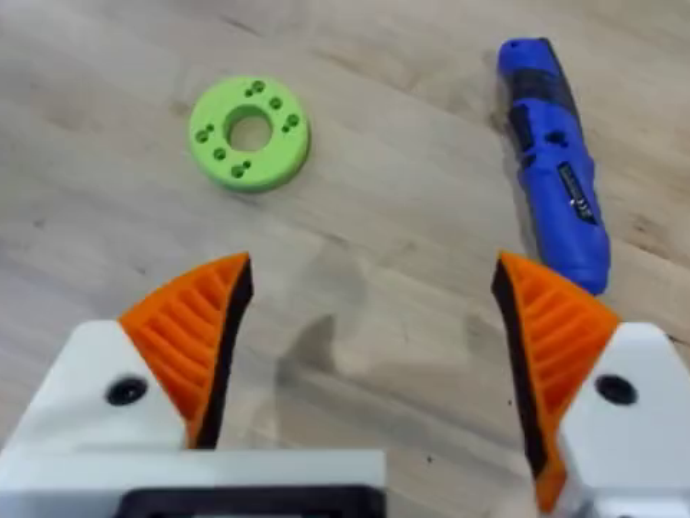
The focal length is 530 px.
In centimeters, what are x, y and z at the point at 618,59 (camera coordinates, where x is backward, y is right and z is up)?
(-41.6, 22.1, 16.1)

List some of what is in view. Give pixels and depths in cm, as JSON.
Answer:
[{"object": "screwdriver", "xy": [554, 158], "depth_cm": 35.2}]

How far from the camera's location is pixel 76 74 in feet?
1.406

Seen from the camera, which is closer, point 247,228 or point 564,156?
point 564,156

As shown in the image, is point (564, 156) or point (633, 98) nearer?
point (564, 156)

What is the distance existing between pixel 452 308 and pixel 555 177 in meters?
0.139

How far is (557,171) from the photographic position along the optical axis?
13.86 inches

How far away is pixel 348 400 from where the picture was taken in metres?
0.447

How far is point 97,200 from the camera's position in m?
0.437

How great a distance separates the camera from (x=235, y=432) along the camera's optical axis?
45.1cm

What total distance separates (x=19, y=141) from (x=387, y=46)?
31.0 cm

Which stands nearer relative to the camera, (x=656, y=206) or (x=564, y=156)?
(x=564, y=156)

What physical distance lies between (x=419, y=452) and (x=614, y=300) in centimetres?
20.9

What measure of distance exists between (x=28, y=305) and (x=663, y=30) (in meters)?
0.567

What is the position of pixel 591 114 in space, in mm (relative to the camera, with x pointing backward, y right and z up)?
(-421, 200, 118)

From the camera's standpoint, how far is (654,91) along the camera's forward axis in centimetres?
41.8

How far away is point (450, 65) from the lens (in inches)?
16.55

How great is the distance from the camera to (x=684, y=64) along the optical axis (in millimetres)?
415
